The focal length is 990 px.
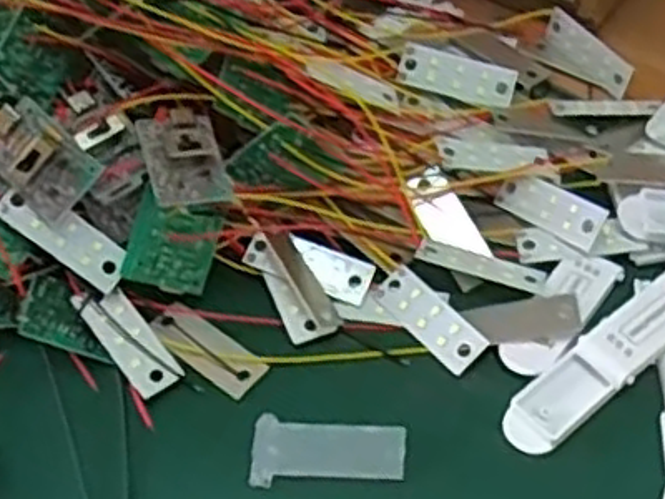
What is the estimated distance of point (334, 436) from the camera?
317 mm

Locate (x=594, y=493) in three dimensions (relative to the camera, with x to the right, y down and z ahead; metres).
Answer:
(0.080, 0.074, 0.296)

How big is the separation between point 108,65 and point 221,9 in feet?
0.15

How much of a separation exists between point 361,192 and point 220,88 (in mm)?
61

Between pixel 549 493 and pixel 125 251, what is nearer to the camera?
pixel 549 493

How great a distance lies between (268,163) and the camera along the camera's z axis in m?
0.35

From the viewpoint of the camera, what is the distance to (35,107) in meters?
0.34

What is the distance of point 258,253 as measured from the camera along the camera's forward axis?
0.36m

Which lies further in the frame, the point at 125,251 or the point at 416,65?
the point at 416,65

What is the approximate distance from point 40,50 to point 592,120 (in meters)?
0.20

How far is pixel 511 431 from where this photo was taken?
31.1 cm

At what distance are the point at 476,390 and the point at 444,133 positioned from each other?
0.10 metres

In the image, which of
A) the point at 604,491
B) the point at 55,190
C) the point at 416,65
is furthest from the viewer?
the point at 416,65

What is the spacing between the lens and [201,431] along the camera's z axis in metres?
0.33

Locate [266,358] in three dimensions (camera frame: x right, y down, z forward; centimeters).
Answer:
(-2.2, 3.7, 34.1)

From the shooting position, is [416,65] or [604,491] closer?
[604,491]

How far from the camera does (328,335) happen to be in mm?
342

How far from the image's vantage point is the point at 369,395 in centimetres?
32.6

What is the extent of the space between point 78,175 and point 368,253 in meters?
0.10

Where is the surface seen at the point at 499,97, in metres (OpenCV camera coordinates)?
(0.065, -0.059, 0.383)

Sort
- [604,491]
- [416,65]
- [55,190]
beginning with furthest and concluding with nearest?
[416,65] > [55,190] > [604,491]

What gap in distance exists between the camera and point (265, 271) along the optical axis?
355 millimetres

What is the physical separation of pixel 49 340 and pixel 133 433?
0.145 feet
